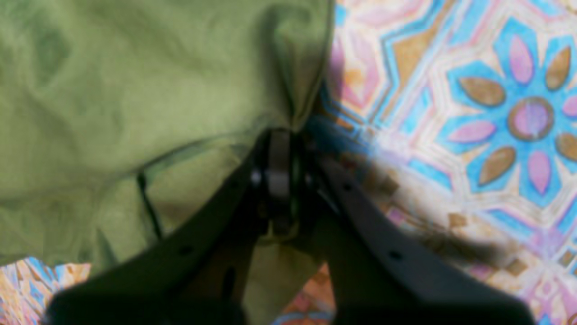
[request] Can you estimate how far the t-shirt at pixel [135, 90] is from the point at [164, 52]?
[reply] 2.7 centimetres
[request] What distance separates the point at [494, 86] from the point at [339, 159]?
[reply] 6.9 centimetres
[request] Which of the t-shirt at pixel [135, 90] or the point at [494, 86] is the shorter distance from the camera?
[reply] the point at [494, 86]
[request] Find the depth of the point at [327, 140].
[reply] 12.3 centimetres
